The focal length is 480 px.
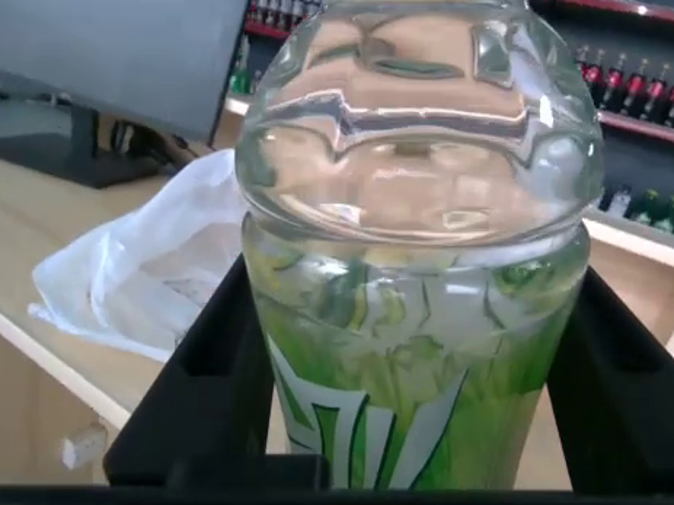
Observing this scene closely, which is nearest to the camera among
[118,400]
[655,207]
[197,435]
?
[197,435]

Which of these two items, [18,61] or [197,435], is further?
[18,61]

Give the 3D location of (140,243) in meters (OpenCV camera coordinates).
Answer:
(-0.203, -0.009, 0.517)

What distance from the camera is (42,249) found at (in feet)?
1.803

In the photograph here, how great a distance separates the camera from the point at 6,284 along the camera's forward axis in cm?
47.3

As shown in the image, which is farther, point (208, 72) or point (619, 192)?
point (619, 192)

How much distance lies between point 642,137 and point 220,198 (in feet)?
5.469

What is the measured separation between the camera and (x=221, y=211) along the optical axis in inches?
24.64

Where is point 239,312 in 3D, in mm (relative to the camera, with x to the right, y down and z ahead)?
(-19, 12, 99)

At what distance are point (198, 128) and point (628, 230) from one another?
613 mm

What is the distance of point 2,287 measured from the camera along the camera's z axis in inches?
18.47

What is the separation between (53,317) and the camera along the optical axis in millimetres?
395

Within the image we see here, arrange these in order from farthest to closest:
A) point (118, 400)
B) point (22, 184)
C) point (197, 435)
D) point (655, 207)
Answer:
point (655, 207), point (22, 184), point (118, 400), point (197, 435)

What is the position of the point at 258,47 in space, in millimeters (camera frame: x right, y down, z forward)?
(-330, -880, 2076)

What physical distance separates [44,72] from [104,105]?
113mm

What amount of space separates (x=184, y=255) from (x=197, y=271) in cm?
3.1

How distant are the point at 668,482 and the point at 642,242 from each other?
0.515 meters

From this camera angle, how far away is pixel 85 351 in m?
0.400

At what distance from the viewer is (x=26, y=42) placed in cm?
80.0

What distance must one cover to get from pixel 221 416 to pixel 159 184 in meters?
0.828

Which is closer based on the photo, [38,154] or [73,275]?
[73,275]

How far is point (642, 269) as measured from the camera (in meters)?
0.571

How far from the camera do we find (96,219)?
2.149 ft
